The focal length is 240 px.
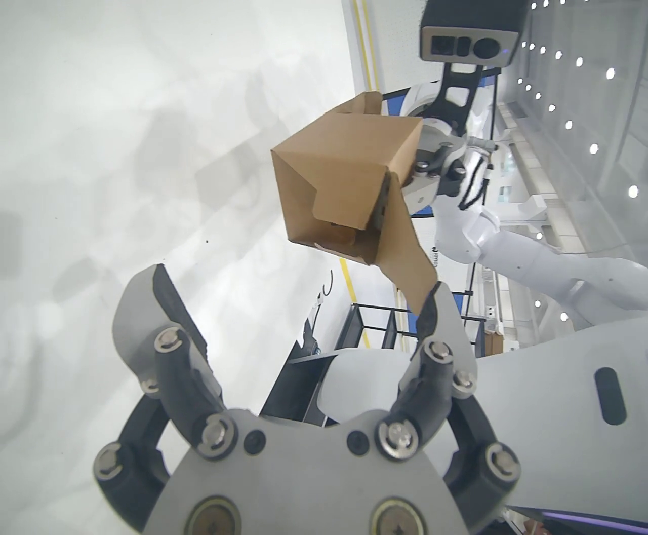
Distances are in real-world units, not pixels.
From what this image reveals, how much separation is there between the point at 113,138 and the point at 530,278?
0.613 meters

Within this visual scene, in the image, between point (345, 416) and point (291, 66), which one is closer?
point (291, 66)

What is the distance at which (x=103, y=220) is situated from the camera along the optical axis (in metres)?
0.155

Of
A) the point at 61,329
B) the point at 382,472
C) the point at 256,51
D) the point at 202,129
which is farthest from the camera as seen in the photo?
the point at 256,51

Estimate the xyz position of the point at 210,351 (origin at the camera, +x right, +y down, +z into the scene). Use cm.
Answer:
(-10.1, 8.1, 24.6)

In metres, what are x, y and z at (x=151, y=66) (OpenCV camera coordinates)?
(-0.120, -0.156, 0.171)

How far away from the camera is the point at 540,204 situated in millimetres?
4444

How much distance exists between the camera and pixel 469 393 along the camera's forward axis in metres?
0.074

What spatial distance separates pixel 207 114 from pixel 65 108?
0.114 metres

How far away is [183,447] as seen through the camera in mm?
220

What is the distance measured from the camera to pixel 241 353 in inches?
11.34

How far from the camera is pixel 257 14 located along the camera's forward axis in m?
0.259

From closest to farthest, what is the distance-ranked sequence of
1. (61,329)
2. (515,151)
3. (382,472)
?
(382,472) → (61,329) → (515,151)

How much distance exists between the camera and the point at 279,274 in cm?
34.7

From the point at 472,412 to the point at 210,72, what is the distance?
30.8 cm

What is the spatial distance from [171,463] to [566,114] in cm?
719.2

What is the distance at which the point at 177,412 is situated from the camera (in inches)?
2.52

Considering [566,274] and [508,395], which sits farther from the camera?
[566,274]

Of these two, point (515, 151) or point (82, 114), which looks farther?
point (515, 151)

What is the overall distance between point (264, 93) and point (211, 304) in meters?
0.255

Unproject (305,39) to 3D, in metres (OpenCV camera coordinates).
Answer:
(-0.007, -0.354, 0.351)

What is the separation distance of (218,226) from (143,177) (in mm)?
79

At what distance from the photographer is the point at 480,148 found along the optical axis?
9.90 inches
